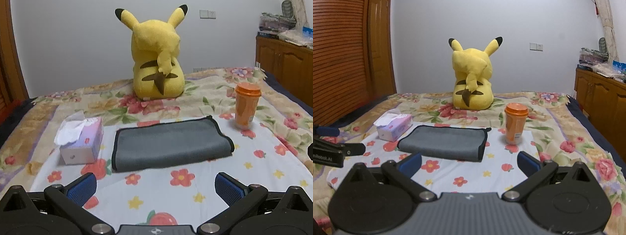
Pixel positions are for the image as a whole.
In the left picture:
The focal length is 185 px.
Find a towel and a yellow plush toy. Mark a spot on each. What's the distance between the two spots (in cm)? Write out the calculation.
Towel: pixel (169, 143), depth ≈ 48.2 cm
Yellow plush toy: pixel (157, 58), depth ≈ 71.2 cm
Difference across the image ≈ 32.8 cm
Depth difference = 71.2 - 48.2 = 23.0 cm
Straight-line distance = √(difference across the image² + depth difference²) = √(32.8² + 23.0²) = 40.1 cm
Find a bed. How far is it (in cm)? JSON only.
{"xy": [304, 118], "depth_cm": 59.5}
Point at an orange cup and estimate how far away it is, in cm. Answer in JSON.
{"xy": [247, 106], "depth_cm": 49.5}
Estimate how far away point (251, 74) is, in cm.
101.7
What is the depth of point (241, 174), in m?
0.383
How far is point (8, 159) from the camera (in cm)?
45.8
